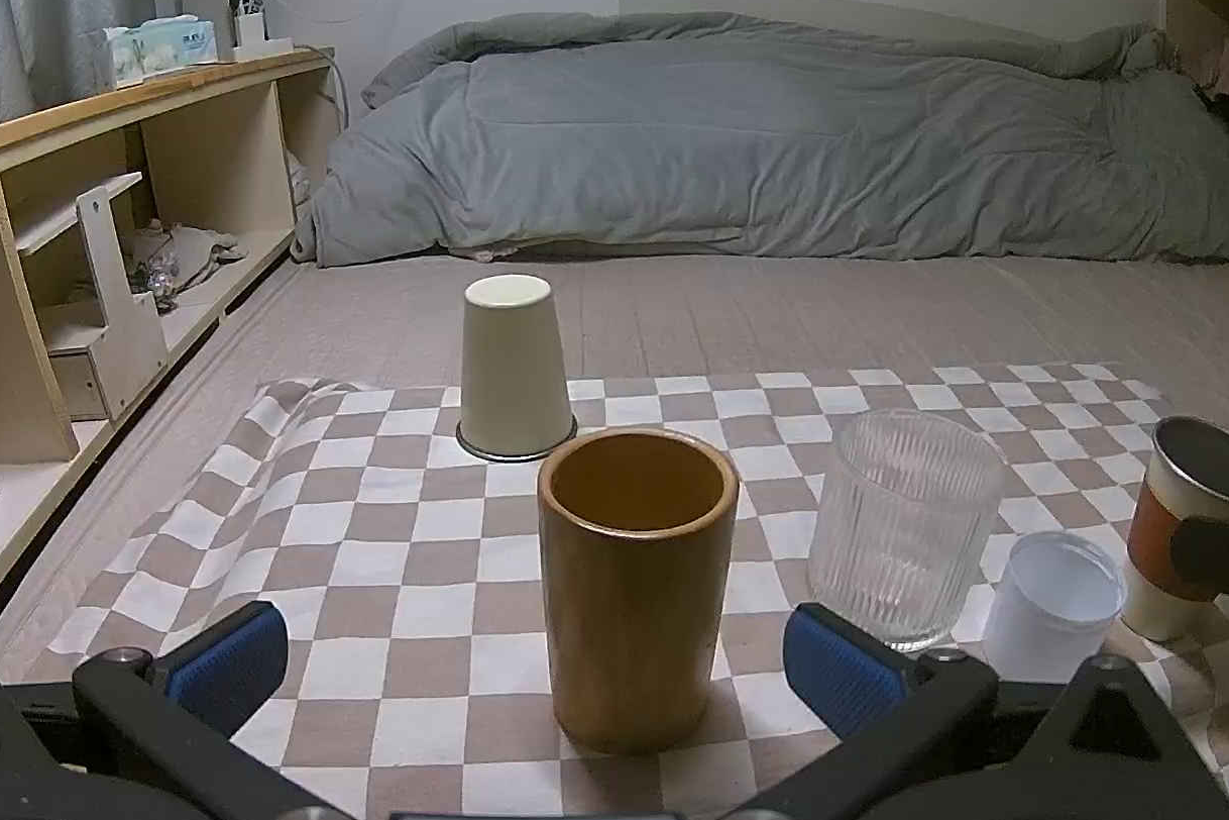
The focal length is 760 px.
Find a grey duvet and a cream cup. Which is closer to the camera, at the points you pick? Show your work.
Grey duvet: at (790, 141), depth ≈ 106.4 cm
Cream cup: at (513, 369), depth ≈ 47.7 cm
Compare the depths: 47.7 < 106.4
Answer: cream cup
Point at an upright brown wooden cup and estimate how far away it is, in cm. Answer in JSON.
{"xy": [636, 586], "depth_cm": 24.7}
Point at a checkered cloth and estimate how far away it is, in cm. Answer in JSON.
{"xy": [386, 505], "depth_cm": 45.4}
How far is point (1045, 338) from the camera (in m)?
0.787
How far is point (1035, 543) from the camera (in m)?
0.309
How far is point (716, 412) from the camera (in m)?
0.530
